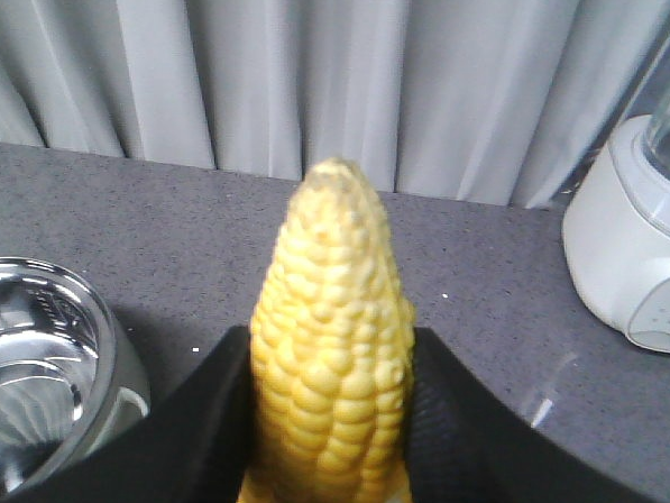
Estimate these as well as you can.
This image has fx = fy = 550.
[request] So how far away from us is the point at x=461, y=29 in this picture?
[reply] 57.3 centimetres
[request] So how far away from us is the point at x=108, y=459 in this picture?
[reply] 7.2 centimetres
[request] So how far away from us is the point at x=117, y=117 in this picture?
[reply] 73.3 centimetres
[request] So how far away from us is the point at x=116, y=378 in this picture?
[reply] 42.9 centimetres
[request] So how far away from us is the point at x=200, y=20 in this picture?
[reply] 61.4 centimetres
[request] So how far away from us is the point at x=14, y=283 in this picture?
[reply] 49.1 centimetres
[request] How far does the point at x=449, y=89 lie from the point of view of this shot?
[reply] 62.9 centimetres
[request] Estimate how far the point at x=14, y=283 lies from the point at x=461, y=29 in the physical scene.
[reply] 49.5 centimetres
